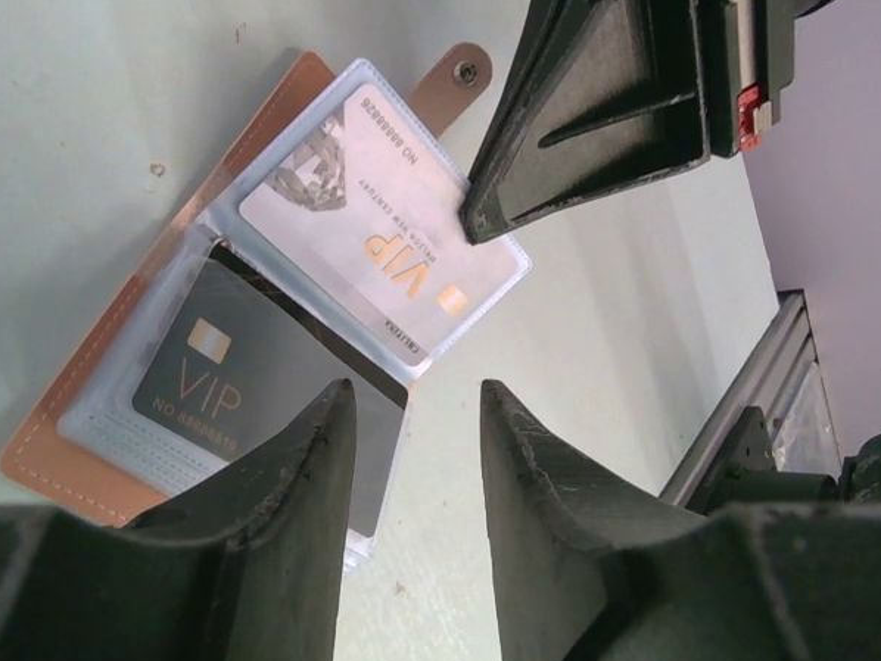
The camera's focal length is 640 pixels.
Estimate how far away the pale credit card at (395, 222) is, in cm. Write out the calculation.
Physical size ≈ 5.5 cm
Edge pixels: (325, 289), (449, 172)
Apparent size = √((449 - 325)² + (289 - 172)²) = 170 px
Depth = focal length × physical size / apparent size = 640 × 5.5 / 170 = 20.7 cm
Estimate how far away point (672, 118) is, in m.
0.205
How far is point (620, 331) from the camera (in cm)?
36.4
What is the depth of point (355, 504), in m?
0.190
